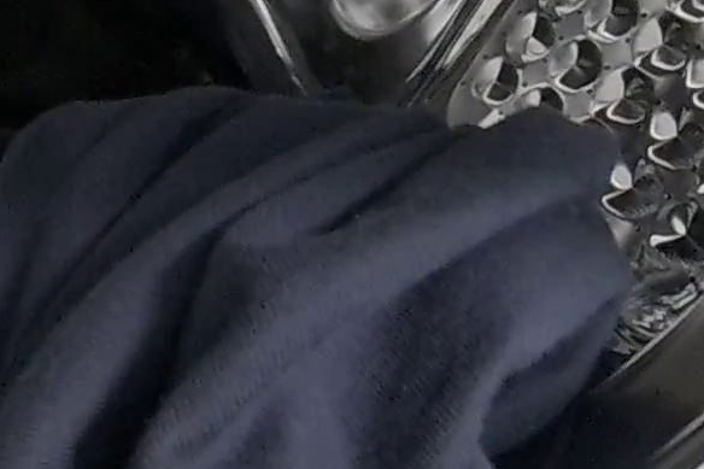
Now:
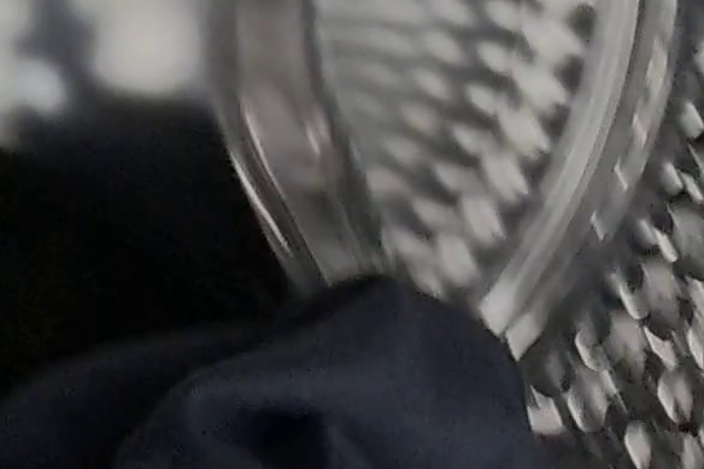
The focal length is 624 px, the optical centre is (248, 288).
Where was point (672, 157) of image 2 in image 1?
out of view
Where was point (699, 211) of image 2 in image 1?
out of view
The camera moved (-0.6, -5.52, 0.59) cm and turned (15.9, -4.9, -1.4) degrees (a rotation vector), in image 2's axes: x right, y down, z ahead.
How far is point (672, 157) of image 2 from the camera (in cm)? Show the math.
Match in image 1: out of view, so can't triangulate
Depth by eye ≈ 25.5 cm
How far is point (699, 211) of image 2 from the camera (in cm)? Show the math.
Match in image 1: out of view, so can't triangulate
Depth by eye ≈ 24.2 cm
